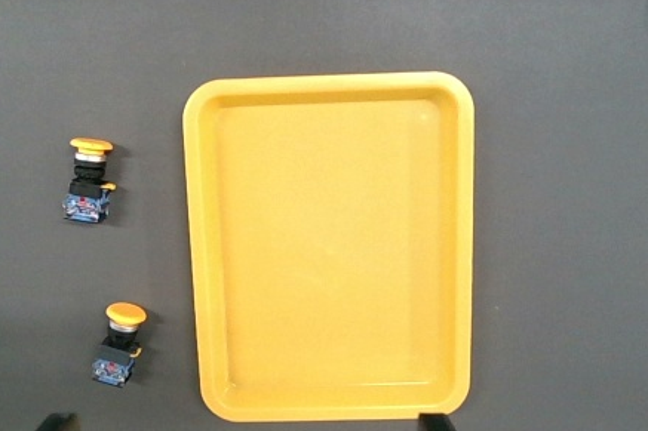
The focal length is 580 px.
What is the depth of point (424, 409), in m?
0.561
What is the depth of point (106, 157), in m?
0.564
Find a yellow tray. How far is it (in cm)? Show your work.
Position in the image: (331, 258)
Opposite edges: (327, 76), (336, 419)
Size in pixels = sqrt((336 - 327)**2 + (419 - 76)**2) = 343 px
True size ~ 33.1 cm
Depth = focal length * true size / size in pixels = 580 * 33.1 / 343 = 56.0 cm
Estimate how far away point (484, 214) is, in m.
0.559
